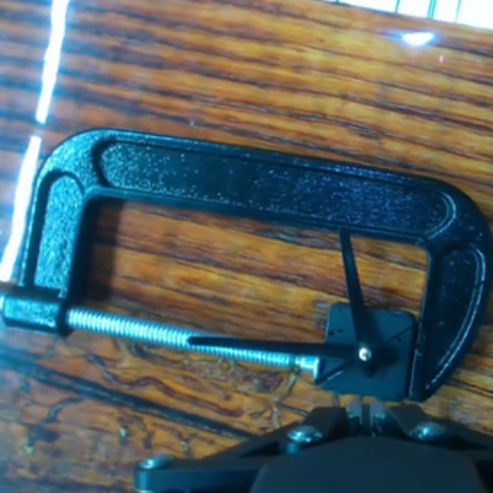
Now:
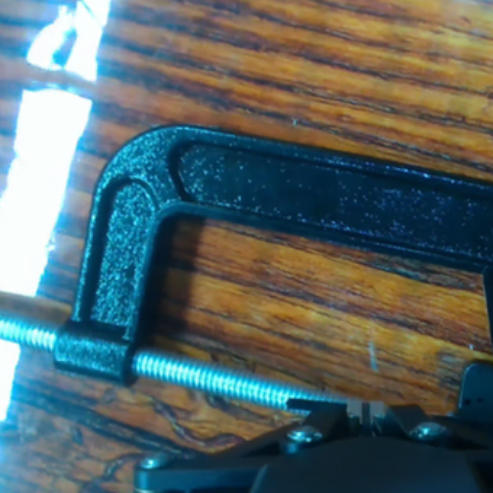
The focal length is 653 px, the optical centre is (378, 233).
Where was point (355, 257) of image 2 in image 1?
[245, 228]
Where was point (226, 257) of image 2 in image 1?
[142, 233]
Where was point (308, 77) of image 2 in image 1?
[201, 88]
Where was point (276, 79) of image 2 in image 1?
[176, 90]
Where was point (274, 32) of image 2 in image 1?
[173, 55]
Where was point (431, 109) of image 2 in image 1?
[298, 109]
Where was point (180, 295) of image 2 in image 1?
[105, 265]
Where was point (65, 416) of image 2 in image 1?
[16, 370]
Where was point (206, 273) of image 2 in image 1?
[126, 247]
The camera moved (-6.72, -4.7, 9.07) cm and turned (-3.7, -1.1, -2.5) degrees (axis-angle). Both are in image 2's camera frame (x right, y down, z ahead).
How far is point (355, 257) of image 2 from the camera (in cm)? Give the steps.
In image 1: (245, 228)
Lens distortion: small
Corrected for the turn = (245, 228) rotated by (3.7, 1.1, 2.5) degrees = (259, 180)
Parallax in x = 259 - 355 = -96 px
Pixels from centre = 259 - 378 = -119 px
Depth = (focal length * move right - pixels from centre * move ahead) / parallax = (653 * (-6.72) - (-119) * 9.07) / (-96) = (-4388.16 - (-1079.33)) / (-96) = -3308.83 / (-96) = 34.5 cm
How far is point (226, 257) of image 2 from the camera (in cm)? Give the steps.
In image 1: (142, 233)
Lens distortion: small
Corrected for the turn = (142, 233) rotated by (3.7, 1.1, 2.5) degrees = (157, 181)
Parallax in y = 181 - 257 = -76 px
Pixels from centre = 181 - 233 = -52 px
Depth = (focal length * move down - pixels from centre * move ahead) / parallax = (653 * (-4.7) - (-52) * 9.07) / (-76) = (-3069.1 - (-471.64)) / (-76) = -2597.46 / (-76) = 34.2 cm
